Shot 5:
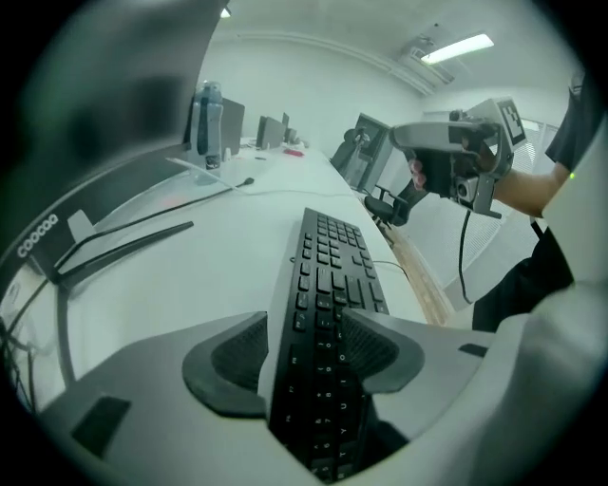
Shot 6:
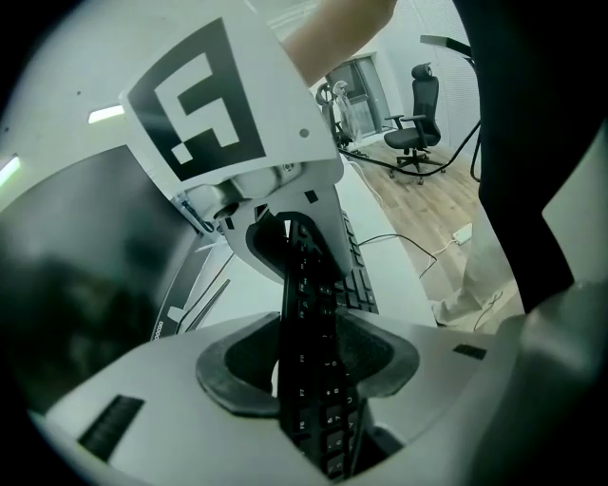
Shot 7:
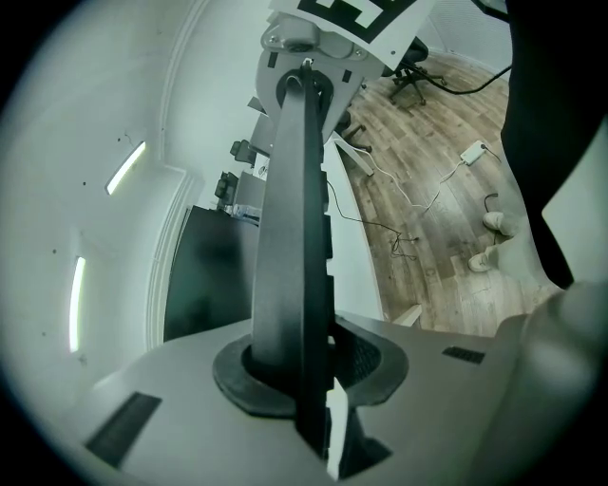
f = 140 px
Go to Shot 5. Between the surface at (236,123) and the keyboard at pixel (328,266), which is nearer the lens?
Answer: keyboard at pixel (328,266)
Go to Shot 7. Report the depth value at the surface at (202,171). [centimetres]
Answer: 322.3
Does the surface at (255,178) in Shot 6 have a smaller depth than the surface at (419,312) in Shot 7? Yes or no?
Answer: yes
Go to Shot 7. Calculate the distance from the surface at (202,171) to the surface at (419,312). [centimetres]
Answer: 493.3
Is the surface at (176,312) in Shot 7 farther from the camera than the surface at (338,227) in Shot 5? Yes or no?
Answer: yes
